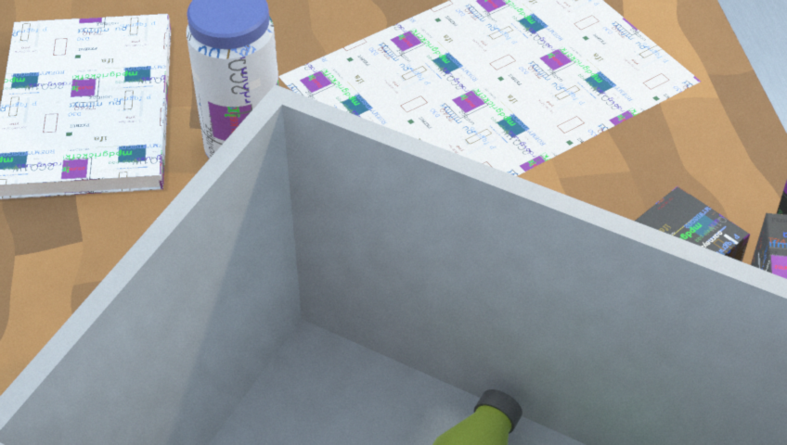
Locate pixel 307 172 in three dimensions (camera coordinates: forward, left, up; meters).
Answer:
(0.873, 0.055, 0.032)

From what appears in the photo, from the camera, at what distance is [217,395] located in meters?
0.912

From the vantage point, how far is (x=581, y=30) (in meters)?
1.217

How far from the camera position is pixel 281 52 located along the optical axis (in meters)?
1.200

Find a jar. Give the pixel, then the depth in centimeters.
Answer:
(229, 63), 101.0 centimeters

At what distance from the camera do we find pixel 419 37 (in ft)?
3.974

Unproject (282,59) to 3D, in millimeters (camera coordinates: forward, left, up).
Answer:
(1193, 97, 143)

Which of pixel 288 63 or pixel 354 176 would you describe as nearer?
pixel 354 176

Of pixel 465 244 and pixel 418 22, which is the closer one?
pixel 465 244

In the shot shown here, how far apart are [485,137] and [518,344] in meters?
0.283

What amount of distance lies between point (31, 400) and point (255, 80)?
0.395 meters

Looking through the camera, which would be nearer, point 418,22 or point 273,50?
point 273,50

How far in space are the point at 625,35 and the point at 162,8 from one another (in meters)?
0.418

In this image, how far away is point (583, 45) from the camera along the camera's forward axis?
3.946 feet

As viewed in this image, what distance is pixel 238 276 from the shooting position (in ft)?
2.861

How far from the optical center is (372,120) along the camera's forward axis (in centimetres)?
114.2

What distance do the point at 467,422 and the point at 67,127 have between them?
0.440 metres

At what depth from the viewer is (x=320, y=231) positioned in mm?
911
